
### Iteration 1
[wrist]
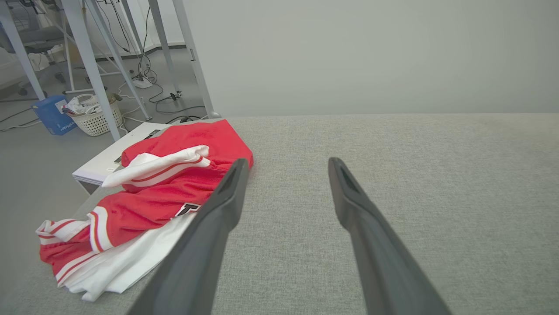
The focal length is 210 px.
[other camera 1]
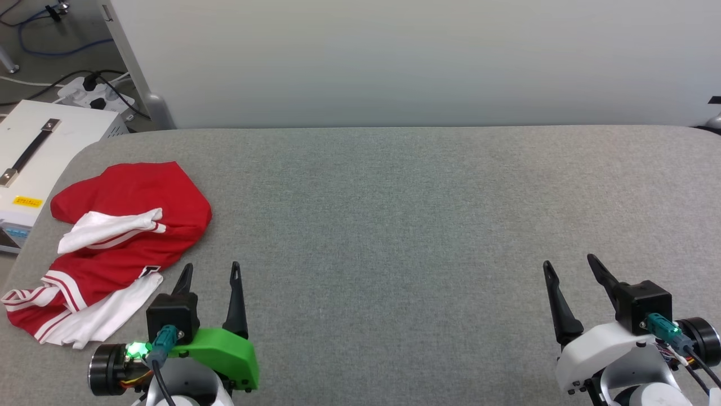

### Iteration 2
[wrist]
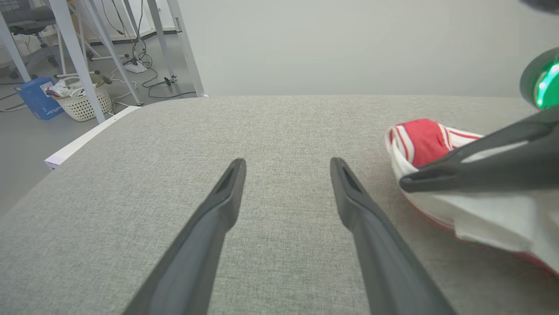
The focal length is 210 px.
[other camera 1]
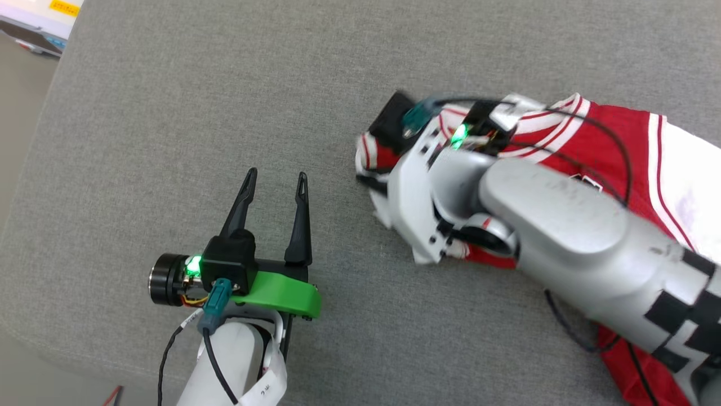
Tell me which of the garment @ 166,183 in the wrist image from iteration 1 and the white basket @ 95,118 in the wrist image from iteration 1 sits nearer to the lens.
The garment
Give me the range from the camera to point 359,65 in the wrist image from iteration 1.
~58.3 cm
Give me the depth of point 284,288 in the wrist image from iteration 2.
~13.7 cm
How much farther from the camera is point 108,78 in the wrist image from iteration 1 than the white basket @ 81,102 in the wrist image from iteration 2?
102.5 cm
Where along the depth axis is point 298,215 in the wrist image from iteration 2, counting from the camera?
~17.5 cm
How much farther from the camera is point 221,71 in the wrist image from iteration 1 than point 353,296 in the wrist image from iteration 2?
52.4 cm
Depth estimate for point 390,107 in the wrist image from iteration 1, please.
~64.3 cm
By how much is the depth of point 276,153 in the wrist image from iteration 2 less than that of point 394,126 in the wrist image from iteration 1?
15.8 cm
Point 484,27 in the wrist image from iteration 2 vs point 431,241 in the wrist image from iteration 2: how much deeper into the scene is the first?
~27.9 cm
